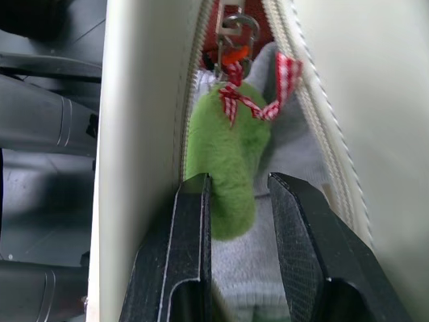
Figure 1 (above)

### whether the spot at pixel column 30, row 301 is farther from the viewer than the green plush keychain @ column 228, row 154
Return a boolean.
true

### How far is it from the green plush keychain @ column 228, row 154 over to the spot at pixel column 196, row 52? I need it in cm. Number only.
3.4

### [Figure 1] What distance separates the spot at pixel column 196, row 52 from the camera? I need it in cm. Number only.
8.6

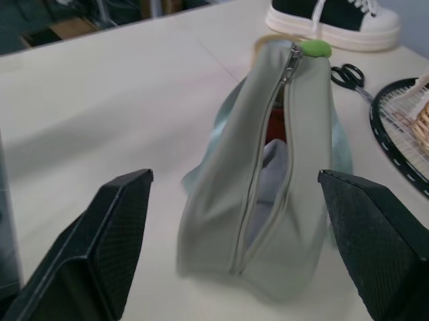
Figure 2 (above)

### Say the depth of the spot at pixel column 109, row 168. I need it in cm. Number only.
35.4

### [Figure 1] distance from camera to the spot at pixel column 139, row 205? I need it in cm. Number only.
7.1

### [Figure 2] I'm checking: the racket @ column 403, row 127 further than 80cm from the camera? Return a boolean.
false

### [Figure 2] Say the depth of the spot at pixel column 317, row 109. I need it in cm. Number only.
22.2

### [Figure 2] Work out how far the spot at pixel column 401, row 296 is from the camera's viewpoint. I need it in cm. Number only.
6.0

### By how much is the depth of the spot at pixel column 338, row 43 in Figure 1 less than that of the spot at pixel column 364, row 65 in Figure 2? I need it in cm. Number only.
41.9

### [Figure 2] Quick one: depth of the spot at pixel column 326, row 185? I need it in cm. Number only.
9.8

